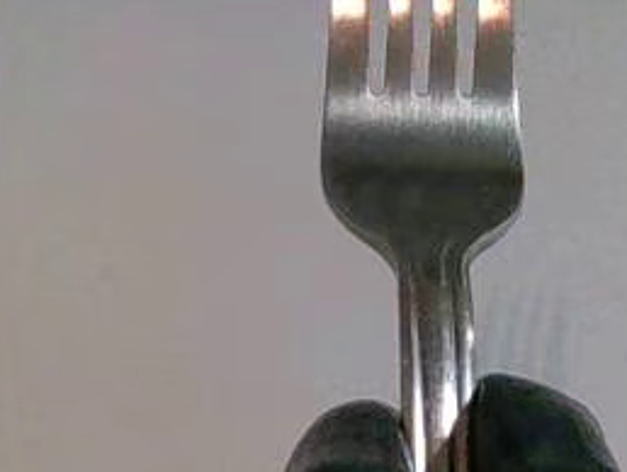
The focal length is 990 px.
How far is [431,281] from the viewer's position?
0.112 m

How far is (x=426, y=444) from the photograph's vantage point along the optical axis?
0.304ft

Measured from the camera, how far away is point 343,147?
126 millimetres

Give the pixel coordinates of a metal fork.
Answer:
(421, 147)

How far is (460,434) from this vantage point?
9.1 cm

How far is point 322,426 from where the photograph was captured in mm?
92

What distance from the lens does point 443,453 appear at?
9.1 centimetres

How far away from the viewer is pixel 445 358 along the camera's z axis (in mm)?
102
